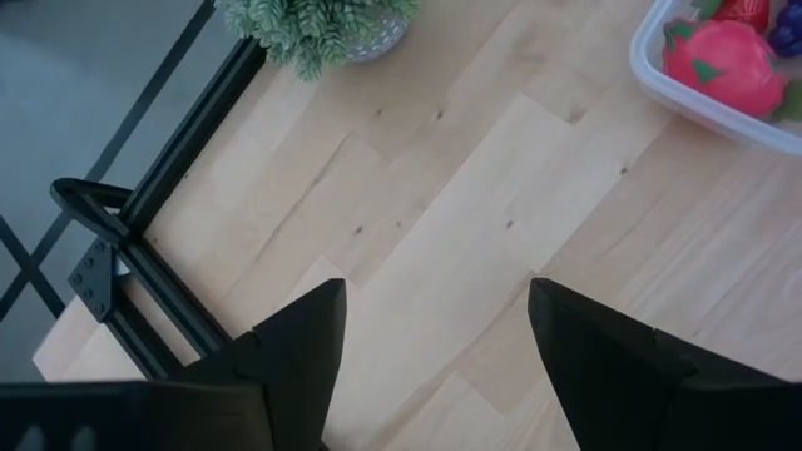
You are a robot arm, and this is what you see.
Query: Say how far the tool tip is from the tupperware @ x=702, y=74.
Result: 22.7 centimeters
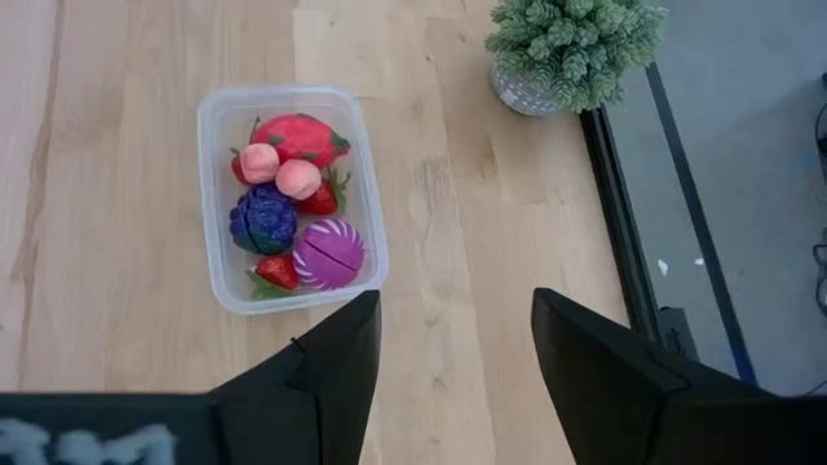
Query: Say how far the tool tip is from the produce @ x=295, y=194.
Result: 22.9 centimeters
